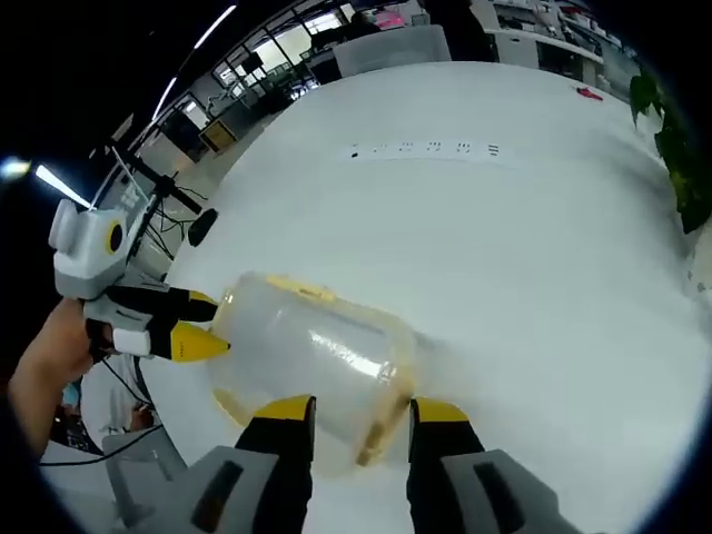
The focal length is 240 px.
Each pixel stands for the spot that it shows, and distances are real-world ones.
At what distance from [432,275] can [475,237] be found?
5.9cm

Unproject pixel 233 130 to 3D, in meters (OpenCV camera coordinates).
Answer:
(-2.171, -2.686, 3.036)

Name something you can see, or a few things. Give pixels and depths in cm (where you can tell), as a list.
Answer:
- tripod stand (166, 186): 56.4 cm
- chair (389, 51)

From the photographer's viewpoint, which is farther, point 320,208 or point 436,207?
point 320,208

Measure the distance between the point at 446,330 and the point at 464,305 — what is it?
2.7 centimetres

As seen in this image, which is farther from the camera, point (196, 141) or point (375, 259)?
point (196, 141)

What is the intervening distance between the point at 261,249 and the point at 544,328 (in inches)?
14.07

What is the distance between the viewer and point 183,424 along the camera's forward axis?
10.34 inches

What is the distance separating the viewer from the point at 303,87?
2959 millimetres

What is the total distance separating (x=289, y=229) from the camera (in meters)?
0.317

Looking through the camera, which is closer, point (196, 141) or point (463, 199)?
point (463, 199)

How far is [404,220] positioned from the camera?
9.57 inches

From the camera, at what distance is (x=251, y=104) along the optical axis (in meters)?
3.021

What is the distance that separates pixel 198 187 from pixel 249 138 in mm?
1110

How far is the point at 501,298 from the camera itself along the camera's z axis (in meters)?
0.172

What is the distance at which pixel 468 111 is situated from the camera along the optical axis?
0.928 feet

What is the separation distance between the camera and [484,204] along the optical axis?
0.693 ft

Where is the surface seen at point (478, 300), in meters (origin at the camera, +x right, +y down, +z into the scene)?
(0.103, 0.014, 0.180)
